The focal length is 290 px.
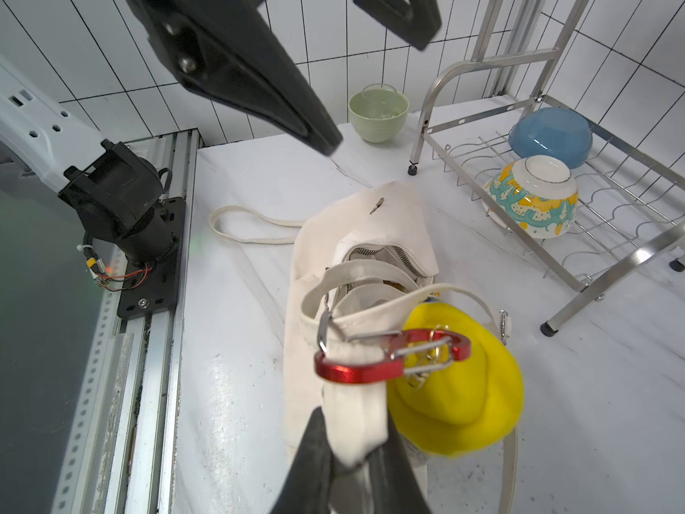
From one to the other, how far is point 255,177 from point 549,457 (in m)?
0.543

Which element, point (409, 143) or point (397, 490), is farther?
point (409, 143)

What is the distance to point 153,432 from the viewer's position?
30.7cm

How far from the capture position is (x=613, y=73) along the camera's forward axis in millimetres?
473

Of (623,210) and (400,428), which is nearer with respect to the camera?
(400,428)

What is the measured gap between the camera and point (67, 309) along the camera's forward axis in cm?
39.1

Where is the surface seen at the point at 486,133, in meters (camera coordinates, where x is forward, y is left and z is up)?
(0.575, -0.292, 0.233)

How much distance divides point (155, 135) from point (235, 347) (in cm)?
49.9

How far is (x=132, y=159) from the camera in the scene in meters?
0.332

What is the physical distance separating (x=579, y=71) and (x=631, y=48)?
0.086m

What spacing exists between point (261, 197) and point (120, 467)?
1.206 feet

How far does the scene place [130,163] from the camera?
0.330 metres

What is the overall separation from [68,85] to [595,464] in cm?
89.6

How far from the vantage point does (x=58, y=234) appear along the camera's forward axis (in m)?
0.466

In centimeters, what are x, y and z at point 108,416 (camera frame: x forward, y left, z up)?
(31.4, 25.1, -16.0)

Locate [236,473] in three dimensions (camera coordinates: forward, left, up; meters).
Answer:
(0.282, 0.103, -0.196)

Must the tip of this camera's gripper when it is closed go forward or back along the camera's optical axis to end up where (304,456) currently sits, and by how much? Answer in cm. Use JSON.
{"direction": "back", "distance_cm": 2.4}

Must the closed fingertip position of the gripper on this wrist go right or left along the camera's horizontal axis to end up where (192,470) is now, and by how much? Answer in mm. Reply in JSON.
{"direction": "left", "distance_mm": 150}

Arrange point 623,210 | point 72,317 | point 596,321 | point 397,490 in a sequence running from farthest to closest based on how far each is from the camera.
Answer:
point 623,210
point 72,317
point 596,321
point 397,490

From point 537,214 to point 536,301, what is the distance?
10.7 cm

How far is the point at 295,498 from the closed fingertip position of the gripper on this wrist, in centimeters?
3.8

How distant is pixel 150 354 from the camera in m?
0.353

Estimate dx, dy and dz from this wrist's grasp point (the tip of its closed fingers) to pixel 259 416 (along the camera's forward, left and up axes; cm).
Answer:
(21.3, 9.1, -10.8)

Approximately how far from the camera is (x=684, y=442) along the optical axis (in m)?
0.277

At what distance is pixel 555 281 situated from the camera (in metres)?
0.383

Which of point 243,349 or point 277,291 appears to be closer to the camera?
point 243,349

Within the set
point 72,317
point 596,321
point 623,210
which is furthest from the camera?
point 623,210
